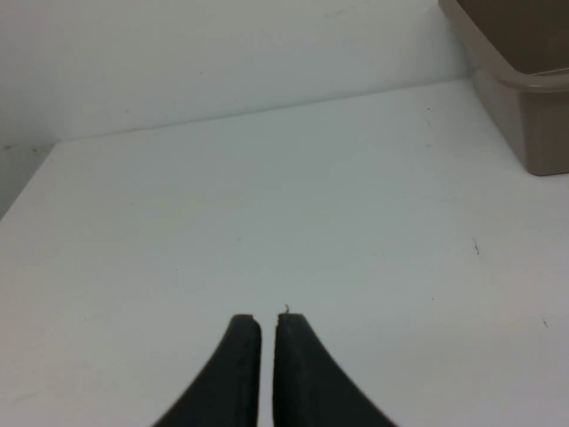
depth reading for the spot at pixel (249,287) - 358mm
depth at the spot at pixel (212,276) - 372mm
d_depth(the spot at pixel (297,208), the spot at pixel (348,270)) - 63mm
